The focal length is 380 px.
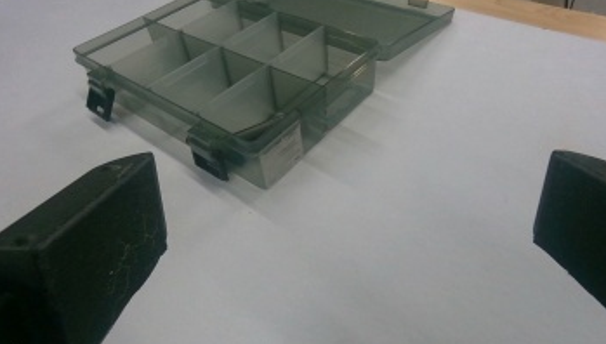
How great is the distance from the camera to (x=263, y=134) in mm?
208

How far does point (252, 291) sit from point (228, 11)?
0.246 meters

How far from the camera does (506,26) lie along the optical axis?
343 millimetres

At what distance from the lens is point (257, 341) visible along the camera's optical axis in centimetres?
17.3

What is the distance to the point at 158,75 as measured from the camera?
0.999 ft

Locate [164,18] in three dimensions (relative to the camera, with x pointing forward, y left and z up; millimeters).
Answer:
(334, 121, 134)

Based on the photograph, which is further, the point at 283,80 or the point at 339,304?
the point at 283,80

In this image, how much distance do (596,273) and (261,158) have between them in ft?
0.533

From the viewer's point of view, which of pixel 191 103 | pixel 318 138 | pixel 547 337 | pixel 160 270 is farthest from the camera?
pixel 191 103

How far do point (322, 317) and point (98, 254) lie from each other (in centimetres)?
13.0

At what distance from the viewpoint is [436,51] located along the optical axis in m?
0.326

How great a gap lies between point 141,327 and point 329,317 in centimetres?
9.0

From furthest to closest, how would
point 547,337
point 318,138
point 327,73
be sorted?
point 327,73
point 318,138
point 547,337

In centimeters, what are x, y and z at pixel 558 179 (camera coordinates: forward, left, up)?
(8.1, -5.7, -0.2)

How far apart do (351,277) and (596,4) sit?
6.067 ft

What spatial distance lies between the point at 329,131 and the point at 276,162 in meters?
0.057

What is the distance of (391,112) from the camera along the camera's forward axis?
27.4cm

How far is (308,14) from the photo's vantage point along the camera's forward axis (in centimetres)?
38.6

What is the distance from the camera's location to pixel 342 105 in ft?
0.857

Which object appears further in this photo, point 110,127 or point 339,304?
point 110,127

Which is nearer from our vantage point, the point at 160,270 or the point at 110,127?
the point at 160,270

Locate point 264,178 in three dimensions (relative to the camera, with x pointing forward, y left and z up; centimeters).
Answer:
(22.3, 2.2, -0.4)

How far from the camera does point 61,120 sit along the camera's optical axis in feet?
0.999
